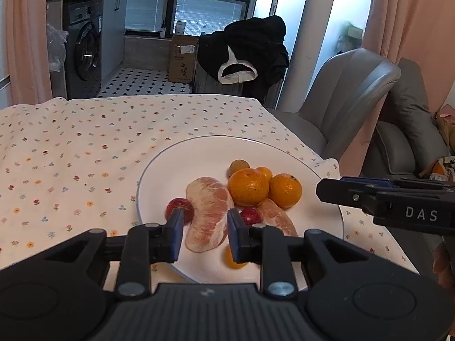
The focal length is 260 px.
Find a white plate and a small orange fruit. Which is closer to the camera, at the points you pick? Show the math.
White plate: pixel (191, 159), depth ≈ 28.9 cm
Small orange fruit: pixel (286, 188), depth ≈ 26.2 cm
Depths: 26.2 < 28.9
Answer: small orange fruit
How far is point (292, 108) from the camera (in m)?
1.26
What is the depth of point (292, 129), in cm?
109.7
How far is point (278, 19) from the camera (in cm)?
112.4
